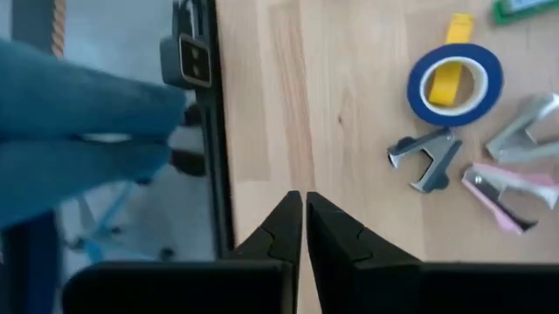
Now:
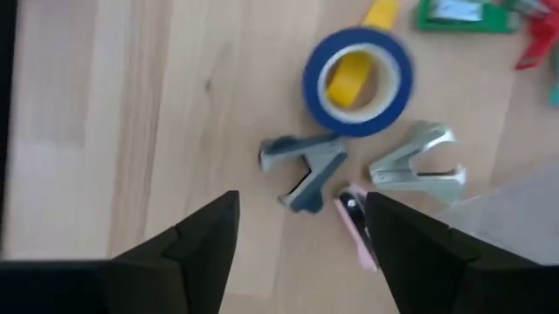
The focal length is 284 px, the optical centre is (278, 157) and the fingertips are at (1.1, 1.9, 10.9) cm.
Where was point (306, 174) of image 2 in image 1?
[430, 163]
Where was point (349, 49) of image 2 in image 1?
[439, 63]
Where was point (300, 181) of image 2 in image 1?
[427, 169]
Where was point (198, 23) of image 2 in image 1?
[324, 81]
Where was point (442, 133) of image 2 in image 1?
[551, 100]
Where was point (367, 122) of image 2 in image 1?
[470, 111]
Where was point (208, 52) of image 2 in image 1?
[334, 98]
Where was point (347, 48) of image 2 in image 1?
[437, 63]
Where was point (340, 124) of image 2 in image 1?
[447, 118]
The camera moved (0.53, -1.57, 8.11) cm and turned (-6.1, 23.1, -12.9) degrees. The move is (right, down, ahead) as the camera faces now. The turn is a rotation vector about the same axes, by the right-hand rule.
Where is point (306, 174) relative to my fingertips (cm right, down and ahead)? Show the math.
In image 1: (430, 163)
Lens distortion: small
Corrected for the turn = (430, 163) rotated by (6.1, -23.1, 12.9) degrees = (303, 152)
Disparity in y = 152 - 174 = -22 px
Pixels from centre = 152 - 157 = -5 px
Depth = (focal length * move down - pixels from centre * move ahead) / disparity = (284 * (-1.57) - (-5) * 8.11) / (-22) = (-445.88 - (-40.55)) / (-22) = -405.33 / (-22) = 18.4 cm
Right of the camera = (x - centre x) * depth / focal length = (306 - 278) * 18.4 / 284 = 1.8 cm
Down from the camera = (y - centre y) * depth / focal length = (174 - 157) * 18.4 / 284 = 1.1 cm
Offset = (right, down, depth) - fingertips = (1.8, 1.1, 18.4) - (1.1, 1.9, 10.9) = (0.7, -0.8, 7.5) cm
Between the fingers? no
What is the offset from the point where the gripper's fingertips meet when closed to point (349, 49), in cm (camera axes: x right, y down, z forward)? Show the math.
In image 1: (439, 63)
Lens distortion: small
Corrected for the turn = (439, 63) rotated by (6.1, -23.1, 12.9) degrees = (331, 67)
Disparity in x = 331 - 349 = -18 px
Pixels from centre = 331 - 278 = 53 px
Depth = (focal length * move right - pixels from centre * move ahead) / disparity = (284 * 0.53 - 53 * 8.11) / (-18) = (150.52 - 429.83) / (-18) = -279.31 / (-18) = 15.5 cm
Right of the camera = (x - centre x) * depth / focal length = (349 - 278) * 15.5 / 284 = 3.9 cm
Down from the camera = (y - centre y) * depth / focal length = (49 - 157) * 15.5 / 284 = -5.9 cm
Offset = (right, down, depth) - fingertips = (3.9, -5.9, 15.5) - (1.1, 1.9, 10.9) = (2.8, -7.8, 4.6) cm
Between the fingers? no
